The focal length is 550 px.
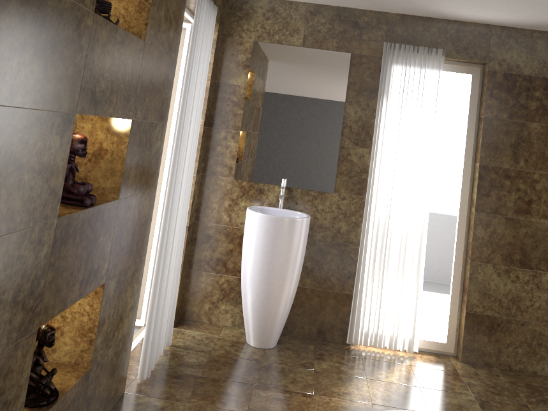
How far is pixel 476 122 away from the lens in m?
4.22

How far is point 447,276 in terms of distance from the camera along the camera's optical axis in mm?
6834

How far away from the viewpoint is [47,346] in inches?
89.8

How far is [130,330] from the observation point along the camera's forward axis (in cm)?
313

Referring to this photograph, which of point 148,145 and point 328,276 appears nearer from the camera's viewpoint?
point 148,145

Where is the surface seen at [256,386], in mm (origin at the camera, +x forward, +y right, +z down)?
(3527, -99, 1009)

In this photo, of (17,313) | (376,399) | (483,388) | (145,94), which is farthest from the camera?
(483,388)

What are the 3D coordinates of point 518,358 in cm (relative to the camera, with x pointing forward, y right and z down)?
(429, 176, 107)

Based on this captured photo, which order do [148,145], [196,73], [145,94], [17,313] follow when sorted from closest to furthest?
[17,313] → [145,94] → [148,145] → [196,73]

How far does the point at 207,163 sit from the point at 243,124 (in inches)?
16.0

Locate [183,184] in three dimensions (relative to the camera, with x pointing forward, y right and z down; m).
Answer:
(3.57, -0.57, -0.14)

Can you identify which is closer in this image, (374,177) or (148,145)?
(148,145)

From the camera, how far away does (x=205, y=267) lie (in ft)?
14.4

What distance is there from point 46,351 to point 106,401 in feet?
1.55

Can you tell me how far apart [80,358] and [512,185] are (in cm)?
311

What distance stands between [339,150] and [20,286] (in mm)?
2780

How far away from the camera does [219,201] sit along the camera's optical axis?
14.2ft

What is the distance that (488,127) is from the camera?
161 inches

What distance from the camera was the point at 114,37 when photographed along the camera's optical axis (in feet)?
6.84

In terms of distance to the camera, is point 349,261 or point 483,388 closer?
point 483,388

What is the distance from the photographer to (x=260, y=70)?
4.17 m

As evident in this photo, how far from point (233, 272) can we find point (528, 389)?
7.04ft

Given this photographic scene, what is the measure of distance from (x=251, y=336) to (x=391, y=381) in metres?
0.95
